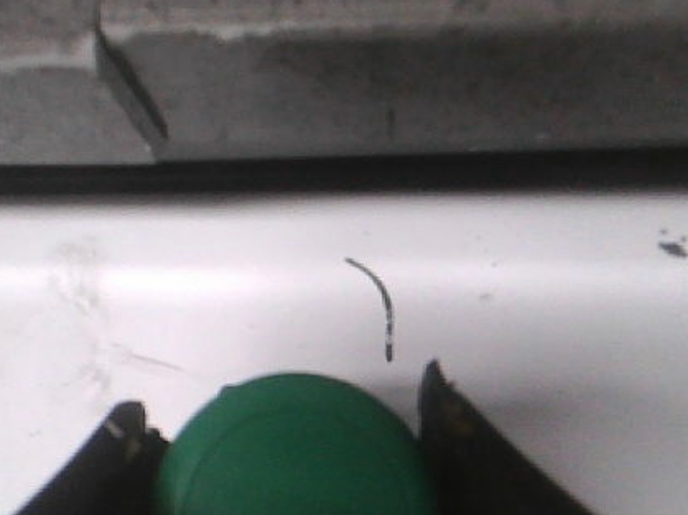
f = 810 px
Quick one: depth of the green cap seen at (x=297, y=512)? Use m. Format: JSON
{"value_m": 0.081}
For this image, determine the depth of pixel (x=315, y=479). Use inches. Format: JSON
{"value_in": 3.3}
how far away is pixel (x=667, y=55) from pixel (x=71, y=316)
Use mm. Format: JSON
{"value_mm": 149}
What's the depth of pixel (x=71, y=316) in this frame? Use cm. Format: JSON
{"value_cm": 20.4}
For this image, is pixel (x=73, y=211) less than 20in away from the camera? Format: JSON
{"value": true}
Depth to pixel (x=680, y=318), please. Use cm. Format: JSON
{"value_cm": 19.9}
